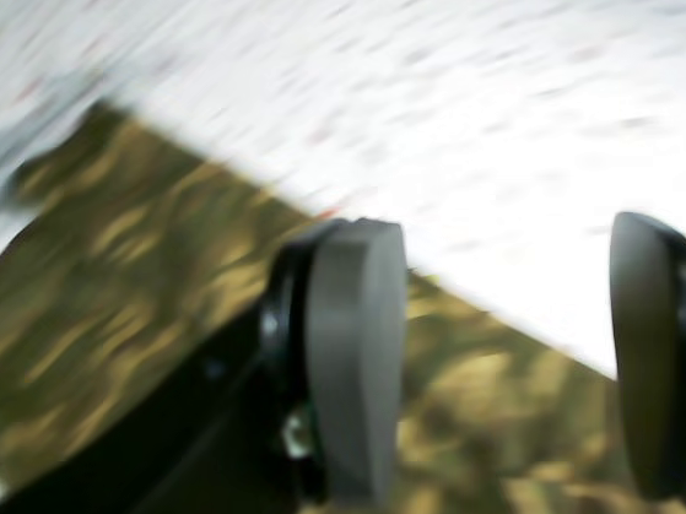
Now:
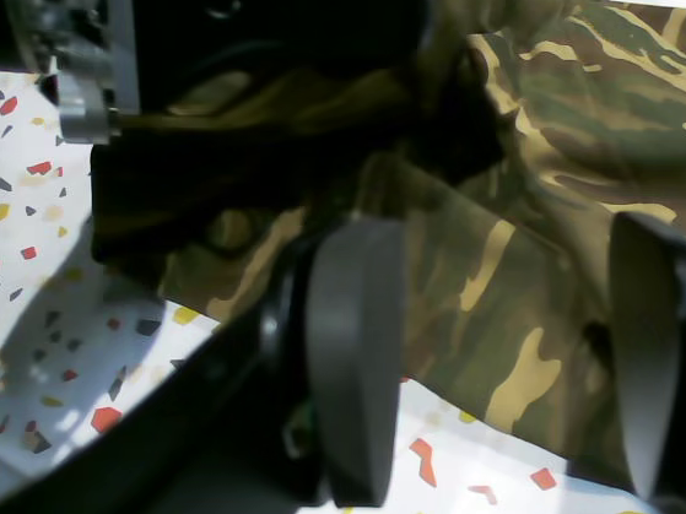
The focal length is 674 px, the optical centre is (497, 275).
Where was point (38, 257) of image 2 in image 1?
out of view
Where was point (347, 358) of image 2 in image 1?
on the gripper
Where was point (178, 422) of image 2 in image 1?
on the gripper
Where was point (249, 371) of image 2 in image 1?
on the gripper
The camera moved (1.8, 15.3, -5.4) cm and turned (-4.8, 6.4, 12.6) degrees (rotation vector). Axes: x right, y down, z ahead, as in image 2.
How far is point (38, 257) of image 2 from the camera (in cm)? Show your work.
Same point in image 1: out of view, so can't triangulate
Estimated depth ≈ 35.3 cm
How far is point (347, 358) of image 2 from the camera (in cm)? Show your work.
Same point in image 1: it moves with the camera, so can't triangulate
Estimated depth ≈ 8.4 cm
